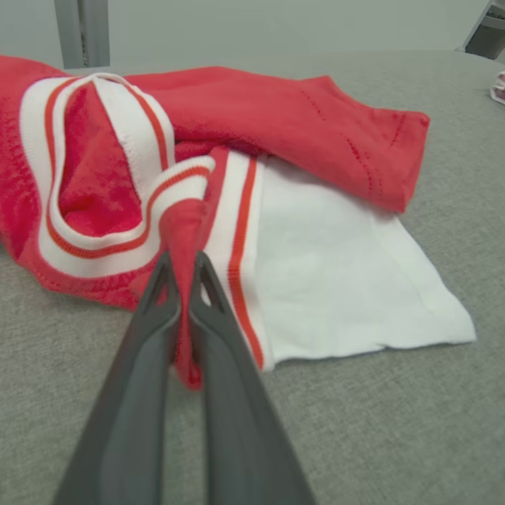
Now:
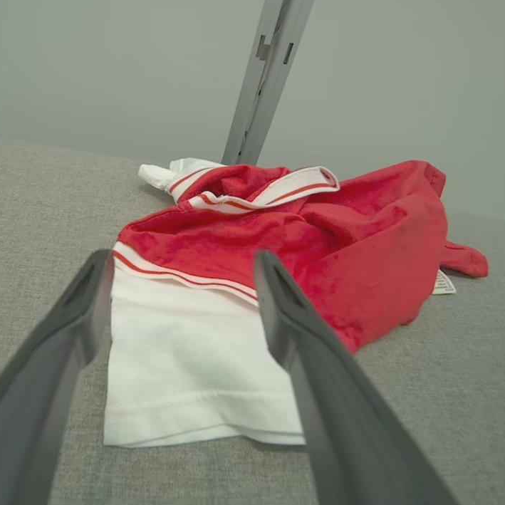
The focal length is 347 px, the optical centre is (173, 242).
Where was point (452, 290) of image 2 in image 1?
hidden
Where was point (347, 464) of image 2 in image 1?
on the gripper
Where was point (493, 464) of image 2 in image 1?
[460, 483]
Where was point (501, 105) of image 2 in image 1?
out of view
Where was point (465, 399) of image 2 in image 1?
[403, 371]
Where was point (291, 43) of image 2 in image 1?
out of view
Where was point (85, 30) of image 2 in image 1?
out of view
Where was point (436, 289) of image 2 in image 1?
hidden
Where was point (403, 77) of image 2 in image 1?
out of view
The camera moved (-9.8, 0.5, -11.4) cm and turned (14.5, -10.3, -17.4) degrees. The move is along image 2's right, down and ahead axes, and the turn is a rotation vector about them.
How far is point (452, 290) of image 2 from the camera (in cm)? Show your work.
Match in image 1: hidden, so can't triangulate
Depth: about 29.0 cm
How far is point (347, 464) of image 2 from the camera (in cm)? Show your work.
Match in image 1: it moves with the camera, so can't triangulate
Depth: about 5.5 cm
